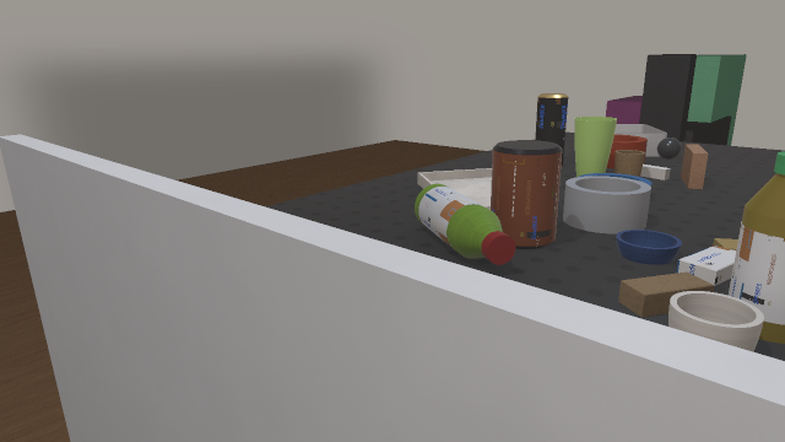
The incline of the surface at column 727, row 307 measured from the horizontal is 88 degrees.
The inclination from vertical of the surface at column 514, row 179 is 0 degrees.
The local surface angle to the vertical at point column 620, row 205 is 0 degrees.
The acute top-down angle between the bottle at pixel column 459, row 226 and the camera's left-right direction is 73 degrees.
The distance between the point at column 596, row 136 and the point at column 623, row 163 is 2.5 inches.
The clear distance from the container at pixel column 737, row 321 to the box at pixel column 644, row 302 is 0.7 inches.
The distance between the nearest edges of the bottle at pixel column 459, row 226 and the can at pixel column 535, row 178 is 0.4 inches.
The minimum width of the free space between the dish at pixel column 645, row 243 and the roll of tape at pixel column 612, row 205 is 1.6 inches.
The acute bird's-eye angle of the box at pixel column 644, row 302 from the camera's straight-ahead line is 76 degrees.
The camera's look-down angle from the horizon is 17 degrees.
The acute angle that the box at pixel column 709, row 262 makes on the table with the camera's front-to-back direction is 57 degrees.
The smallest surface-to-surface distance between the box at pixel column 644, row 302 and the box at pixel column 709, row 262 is 1.4 inches.
